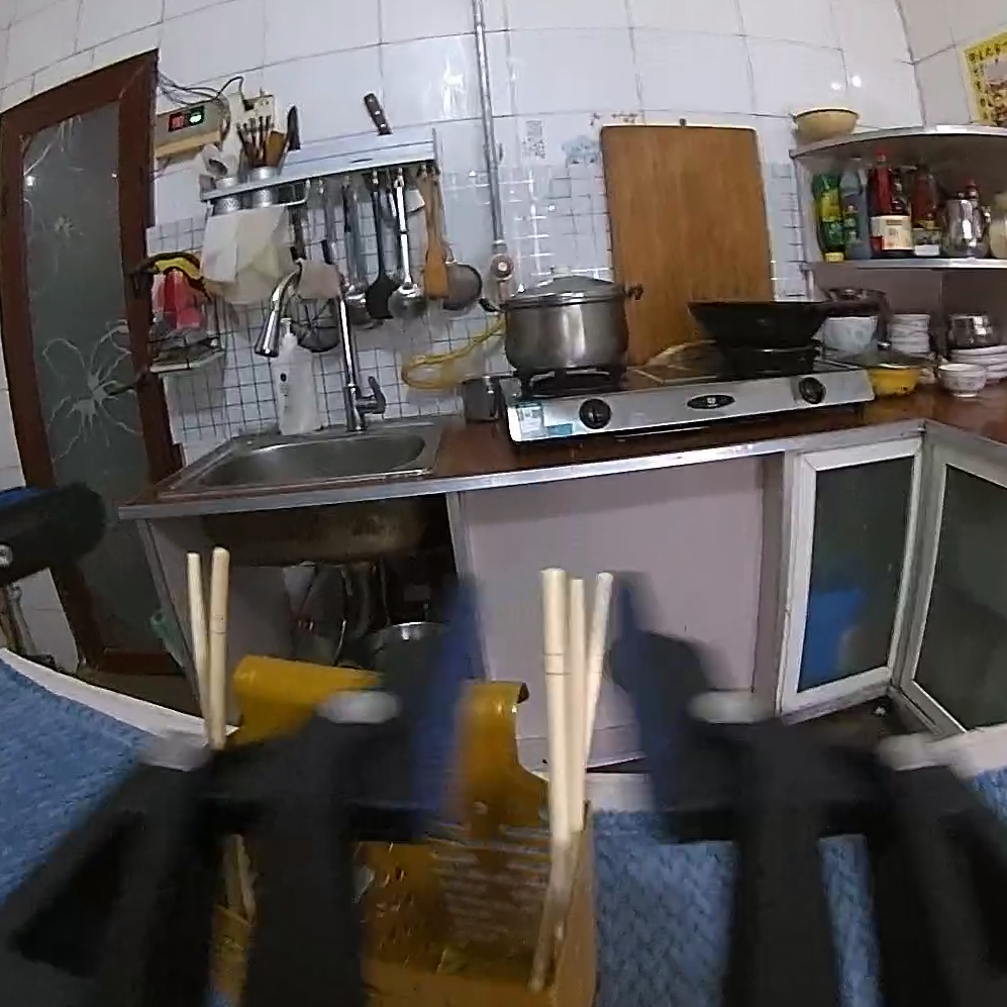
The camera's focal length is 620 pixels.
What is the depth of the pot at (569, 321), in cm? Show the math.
Actual size ≈ 23.1 cm
Edges: (505, 330), (626, 319)
Size in the image = √((626 − 505)² + (330 − 319)²) = 121 px
Depth = focal length × actual size / size in the image = 620 × 23.1 / 121 = 118.4 cm
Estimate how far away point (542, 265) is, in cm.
148.7
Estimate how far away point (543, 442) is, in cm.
107.8
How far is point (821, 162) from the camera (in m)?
1.453
